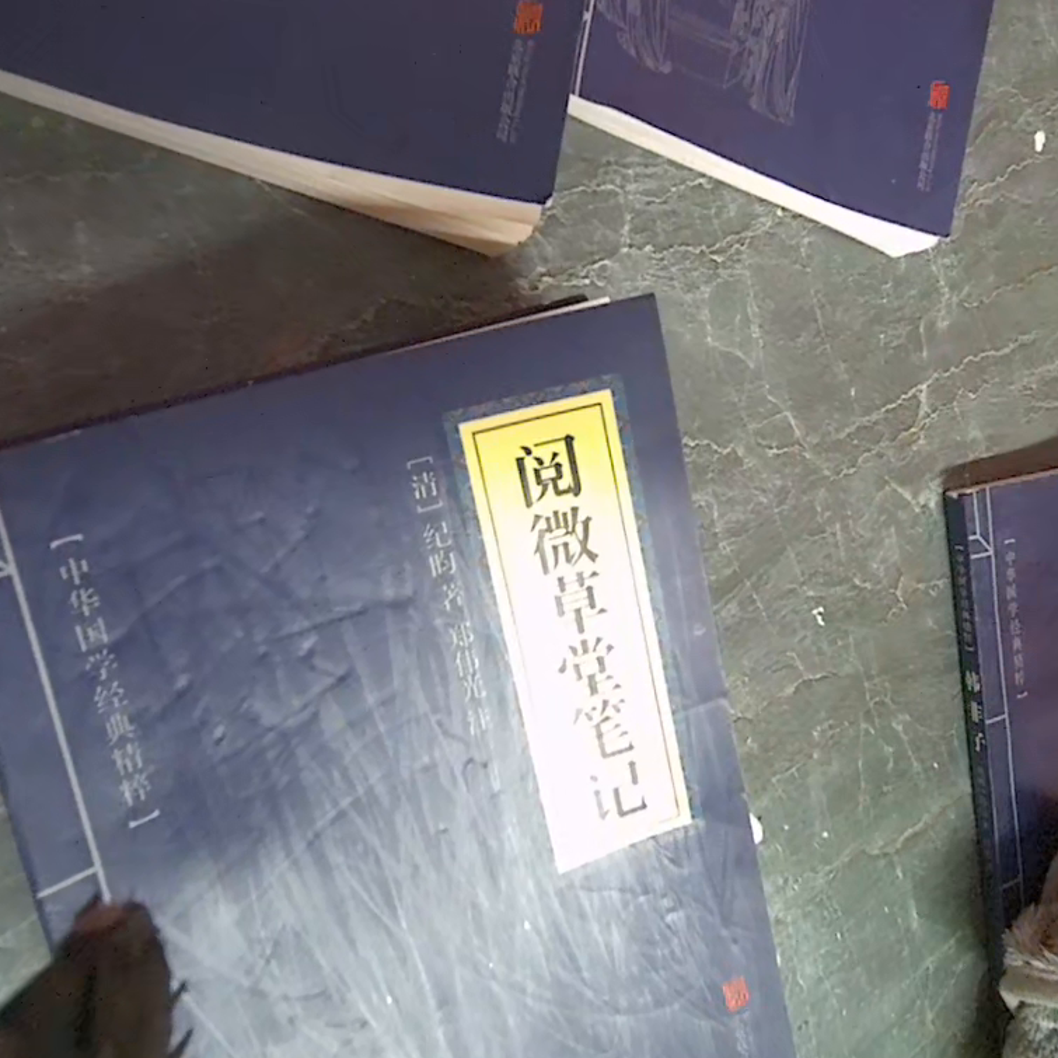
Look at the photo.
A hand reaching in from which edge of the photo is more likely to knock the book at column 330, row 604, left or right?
left
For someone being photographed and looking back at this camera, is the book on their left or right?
right
